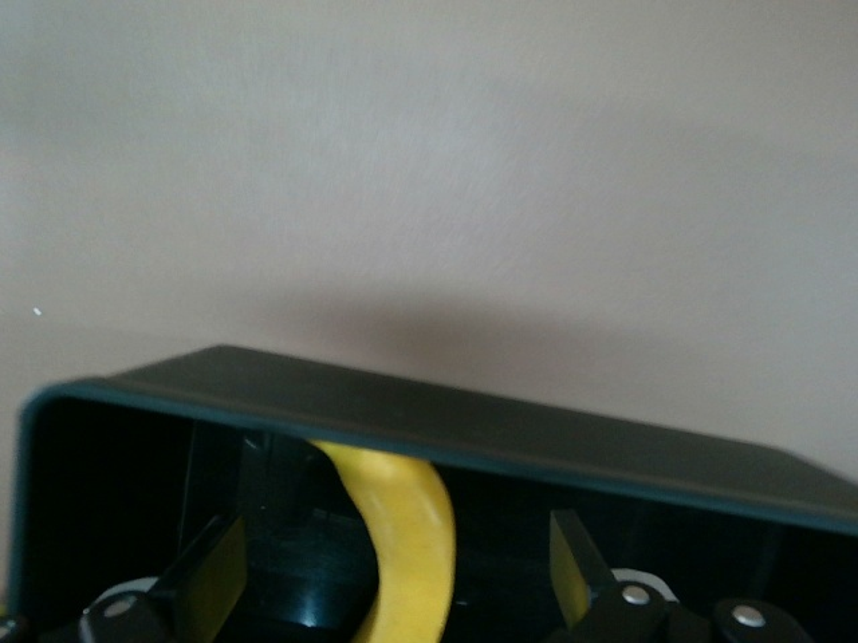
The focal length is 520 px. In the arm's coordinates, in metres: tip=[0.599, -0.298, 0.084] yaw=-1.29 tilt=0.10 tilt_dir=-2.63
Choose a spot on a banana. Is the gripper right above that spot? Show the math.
Banana: at (397, 492)
Going straight down, the gripper lands at: (407, 417)
Offset right in the picture ≈ -0.004 m
Offset up in the picture ≈ -0.022 m
Picture right, in the arm's axes = (cos(yaw), sin(yaw)) = (cos(-1.29), sin(-1.29)) = (0.277, -0.961)
Picture up, in the arm's axes = (-sin(yaw), cos(yaw)) = (0.961, 0.277)
Move = offset right × picture right + offset up × picture up = -0.004 × (0.277, -0.961) + (-0.022) × (0.961, 0.277) = (-0.022, -0.002) m
New position = tip + move = (0.599, -0.298) + (-0.022, -0.002) = (0.577, -0.300) m
Distance to move = √((-0.022)² + (-0.002)²) = 0.022 m
Lined up (within 0.02 m)? 0.022 ≥ 0.02, so no
